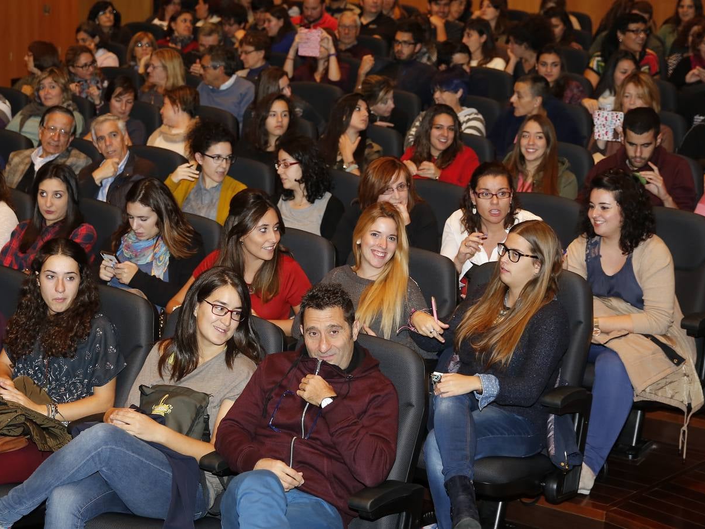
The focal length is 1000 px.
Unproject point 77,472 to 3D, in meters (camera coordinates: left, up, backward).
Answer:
(0.73, -0.55, -2.67)

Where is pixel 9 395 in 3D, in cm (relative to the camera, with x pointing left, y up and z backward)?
(101, -39, -295)

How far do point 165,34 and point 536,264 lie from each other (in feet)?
22.0

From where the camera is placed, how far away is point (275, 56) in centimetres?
760

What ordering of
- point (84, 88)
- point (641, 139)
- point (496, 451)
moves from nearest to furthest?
1. point (496, 451)
2. point (641, 139)
3. point (84, 88)

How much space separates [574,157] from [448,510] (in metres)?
2.37

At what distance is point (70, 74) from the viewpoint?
6.77 metres

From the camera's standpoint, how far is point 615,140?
16.6 ft

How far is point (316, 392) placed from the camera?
8.56 feet

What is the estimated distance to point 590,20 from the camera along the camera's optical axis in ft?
31.2

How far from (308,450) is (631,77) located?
3.36 m

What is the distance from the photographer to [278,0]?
10.2 metres

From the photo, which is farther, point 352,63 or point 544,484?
point 352,63

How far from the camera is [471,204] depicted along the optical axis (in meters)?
3.88

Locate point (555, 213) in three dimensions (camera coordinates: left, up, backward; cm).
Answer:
(-81, 20, -397)

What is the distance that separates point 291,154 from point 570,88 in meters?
2.55

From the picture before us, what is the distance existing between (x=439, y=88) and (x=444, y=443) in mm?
3488

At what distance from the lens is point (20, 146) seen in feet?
17.6

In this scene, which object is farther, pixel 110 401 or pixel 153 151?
pixel 153 151

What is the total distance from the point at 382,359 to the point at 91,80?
468 cm

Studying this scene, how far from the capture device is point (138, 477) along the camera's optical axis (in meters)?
2.67

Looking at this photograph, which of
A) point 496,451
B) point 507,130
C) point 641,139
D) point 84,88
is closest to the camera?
point 496,451

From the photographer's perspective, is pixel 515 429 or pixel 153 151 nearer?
pixel 515 429
